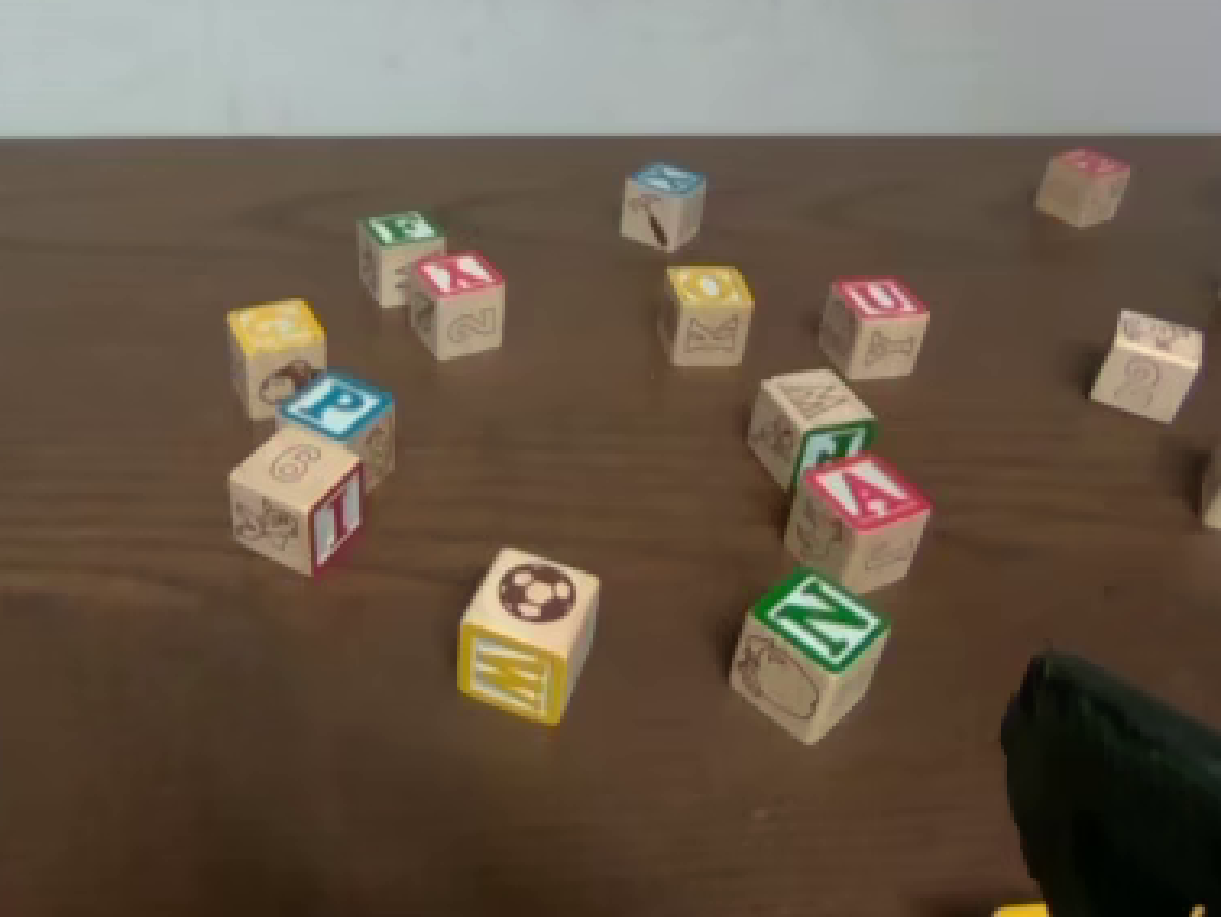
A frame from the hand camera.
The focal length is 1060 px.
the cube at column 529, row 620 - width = 1.3 inches
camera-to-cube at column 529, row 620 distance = 10.9 inches
